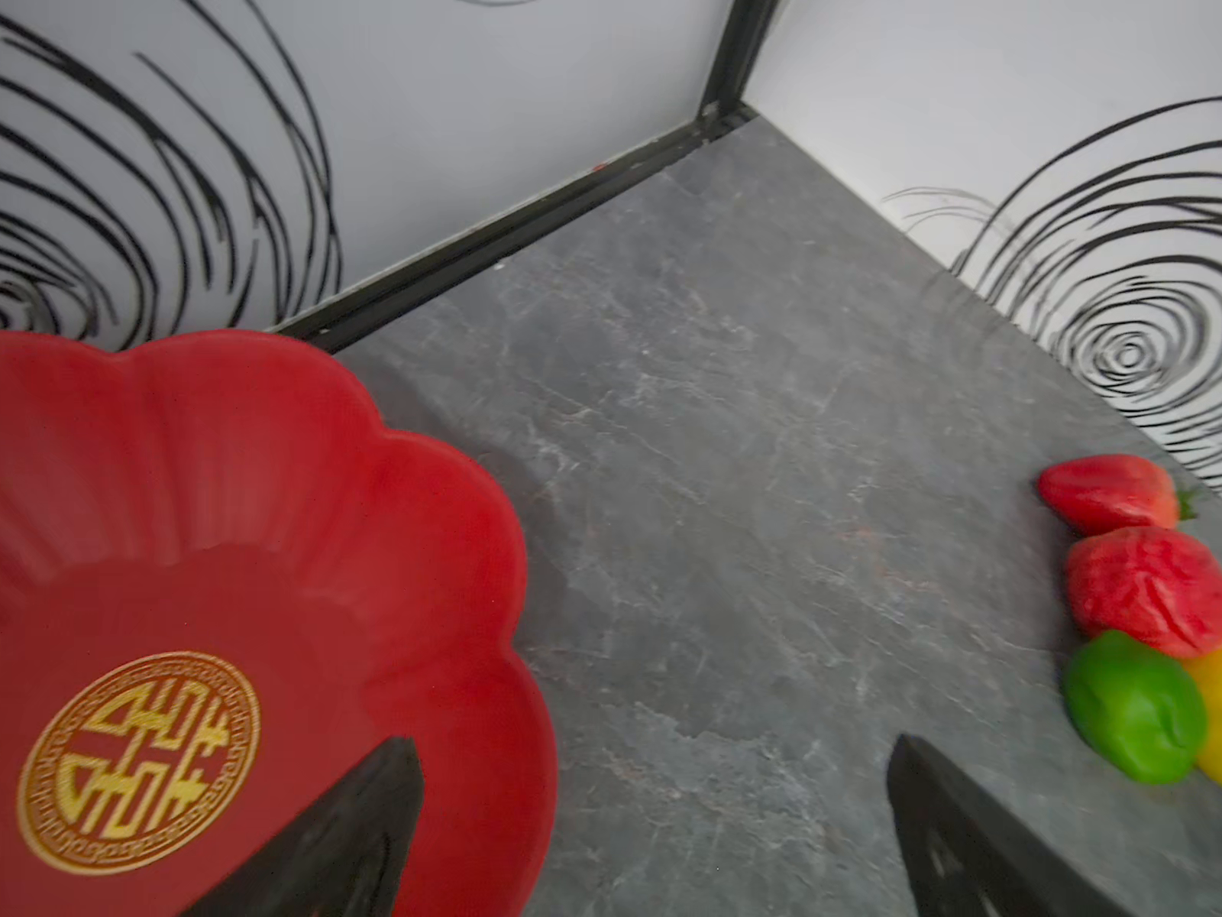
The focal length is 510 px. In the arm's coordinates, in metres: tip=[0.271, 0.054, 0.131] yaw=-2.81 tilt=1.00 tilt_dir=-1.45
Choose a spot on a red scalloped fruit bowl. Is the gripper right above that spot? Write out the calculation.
Red scalloped fruit bowl: pixel (165, 516)
Going straight down, the gripper lands at: (551, 766)
Gap right in the picture ≈ -0.154 m
Gap up in the picture ≈ 0.078 m
Picture right, in the arm's axes = (cos(yaw), sin(yaw)) = (cos(-2.81), sin(-2.81)) = (-0.946, -0.326)
Picture up, in the arm's axes = (-sin(yaw), cos(yaw)) = (0.326, -0.946)
Move = gap right × picture right + gap up × picture up = -0.154 × (-0.946, -0.326) + 0.078 × (0.326, -0.946) = (0.171, -0.024) m
New position = tip + move = (0.271, 0.054) + (0.171, -0.024) = (0.442, 0.030) m
Length of the move = √(0.171² + (-0.024)²) = 0.173 m
Lined up (within 0.02 m)? 0.173 ≥ 0.02, so no
